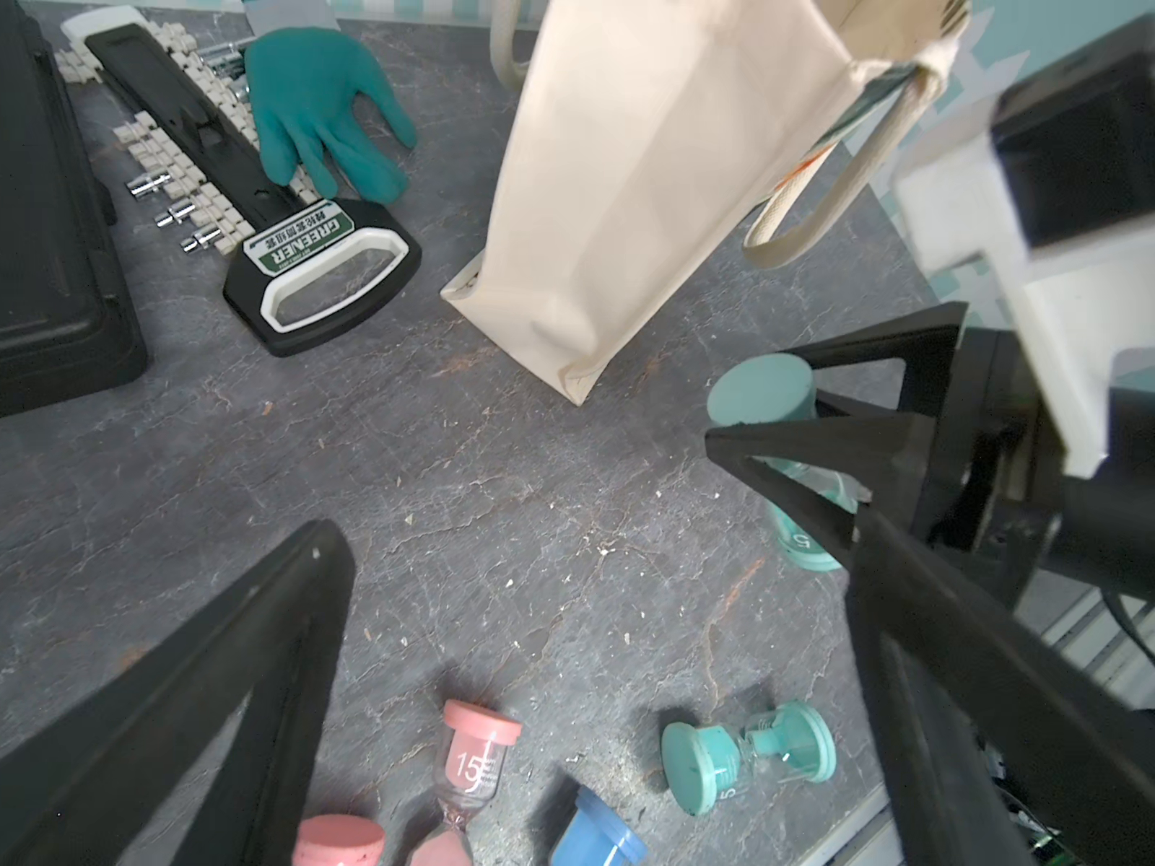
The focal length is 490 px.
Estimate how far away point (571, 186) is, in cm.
23.2
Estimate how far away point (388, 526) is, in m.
0.324
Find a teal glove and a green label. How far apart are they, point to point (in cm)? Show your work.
Teal glove: pixel (309, 67), depth ≈ 34.7 cm
Green label: pixel (323, 224), depth ≈ 33.4 cm
Offset in the image plane ≈ 11.1 cm
Depth offset = 34.7 − 33.4 = 1.3 cm
Distance = √(offset in the image plane² + depth offset²) = √(11.1² + 1.3²) = 11.2 cm
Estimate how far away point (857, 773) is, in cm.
35.6
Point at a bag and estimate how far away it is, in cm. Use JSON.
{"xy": [689, 110], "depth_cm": 18.0}
